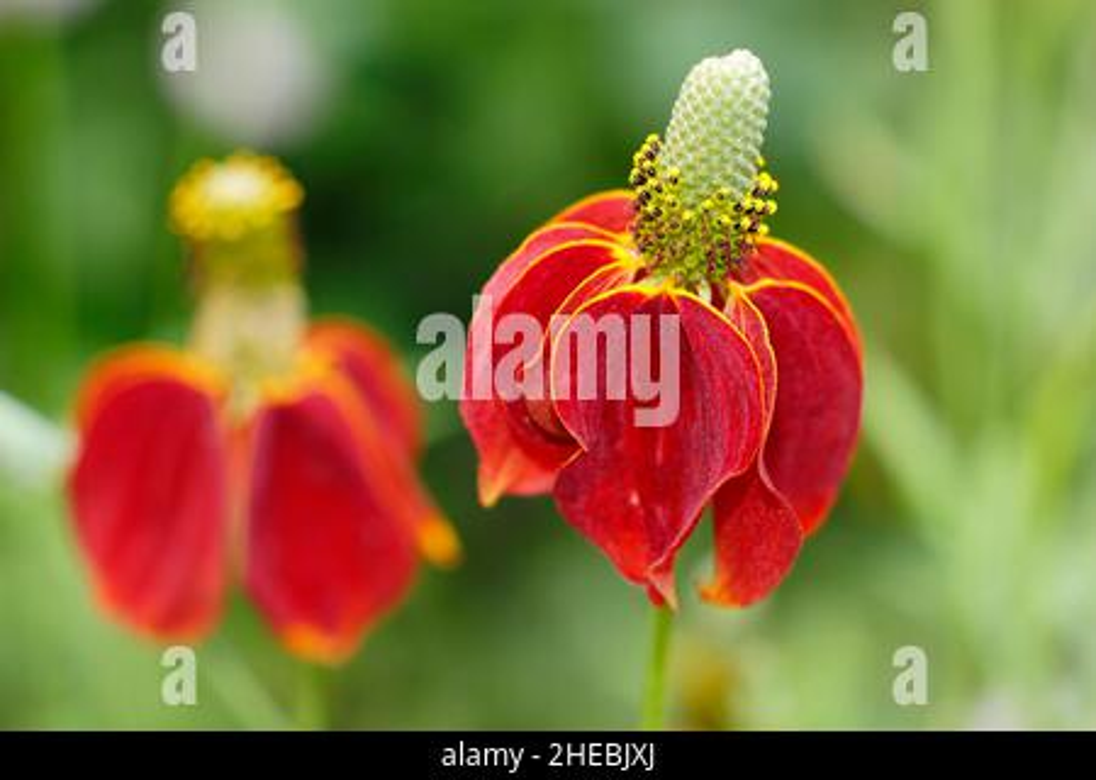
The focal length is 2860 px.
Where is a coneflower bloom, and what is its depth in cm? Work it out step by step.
Location: (724, 379)
Endpoints: (670, 603), (705, 62)
Span in the image = √((705 - 670)² + (603 - 62)²) = 542 px
True span ≈ 4.3 cm
Distance = focal length · true span / span in the image = 2860 · 4.3 / 542 = 22.7 cm
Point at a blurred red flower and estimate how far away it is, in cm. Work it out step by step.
Location: (254, 447)
Endpoints: (225, 164), (293, 652)
Span in the image = √((293 - 225)² + (652 - 164)²) = 493 px
True span ≈ 4.9 cm
Distance = focal length · true span / span in the image = 2860 · 4.9 / 493 = 28.4 cm
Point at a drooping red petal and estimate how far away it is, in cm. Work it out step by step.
Location: (666, 454)
Endpoints: (632, 578), (673, 291)
Span in the image = √((673 - 632)² + (578 - 291)²) = 290 px
True span ≈ 2.3 cm
Distance = focal length · true span / span in the image = 2860 · 2.3 / 290 = 22.7 cm
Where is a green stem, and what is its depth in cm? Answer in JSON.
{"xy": [656, 669], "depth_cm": 22.2}
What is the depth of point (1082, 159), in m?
0.311
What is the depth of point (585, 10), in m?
0.403
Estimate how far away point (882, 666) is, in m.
0.320
